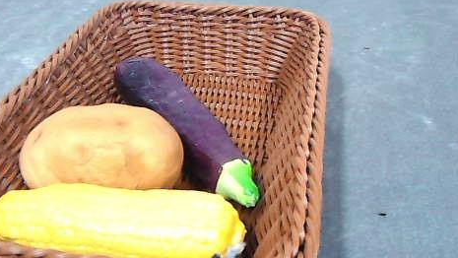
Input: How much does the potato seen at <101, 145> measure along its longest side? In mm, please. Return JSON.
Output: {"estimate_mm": 88}
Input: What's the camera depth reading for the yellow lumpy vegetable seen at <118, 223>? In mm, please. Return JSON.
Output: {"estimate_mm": 214}
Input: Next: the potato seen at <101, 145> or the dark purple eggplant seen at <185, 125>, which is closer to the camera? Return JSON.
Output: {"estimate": "potato"}
